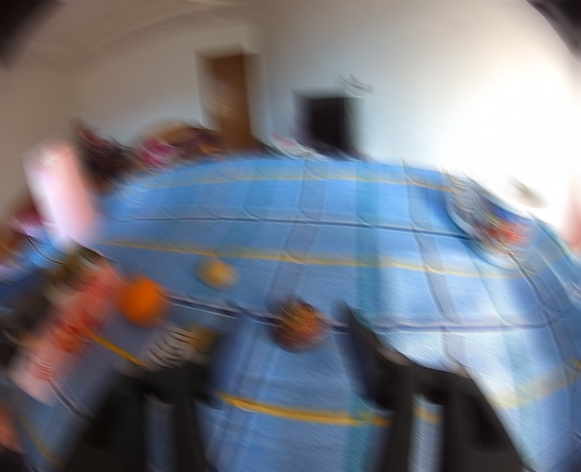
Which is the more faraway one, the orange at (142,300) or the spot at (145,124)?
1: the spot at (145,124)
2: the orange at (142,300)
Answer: 1
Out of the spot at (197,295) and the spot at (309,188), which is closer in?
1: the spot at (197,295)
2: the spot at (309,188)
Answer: 1
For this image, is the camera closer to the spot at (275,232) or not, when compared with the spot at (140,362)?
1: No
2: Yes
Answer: 1
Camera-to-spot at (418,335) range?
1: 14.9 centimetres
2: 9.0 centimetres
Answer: 1
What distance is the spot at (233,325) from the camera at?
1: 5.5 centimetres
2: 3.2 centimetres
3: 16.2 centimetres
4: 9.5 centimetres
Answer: 4
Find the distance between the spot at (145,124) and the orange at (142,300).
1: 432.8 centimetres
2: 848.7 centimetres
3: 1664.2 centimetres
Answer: 1
